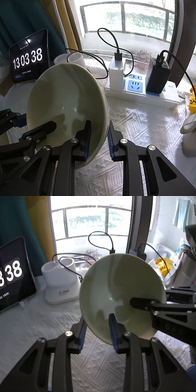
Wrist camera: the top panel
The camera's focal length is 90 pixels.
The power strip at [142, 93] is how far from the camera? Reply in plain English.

Relative to the camera, the power strip at [142, 93] sits at a depth of 18.1 centimetres.

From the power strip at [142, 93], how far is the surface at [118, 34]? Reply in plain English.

Measured point to point, the power strip at [142, 93] and the surface at [118, 34] are 162.0 centimetres apart.

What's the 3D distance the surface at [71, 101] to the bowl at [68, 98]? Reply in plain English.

The distance of the surface at [71, 101] from the bowl at [68, 98] is about 0.7 centimetres.

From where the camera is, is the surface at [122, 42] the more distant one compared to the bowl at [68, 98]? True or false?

True

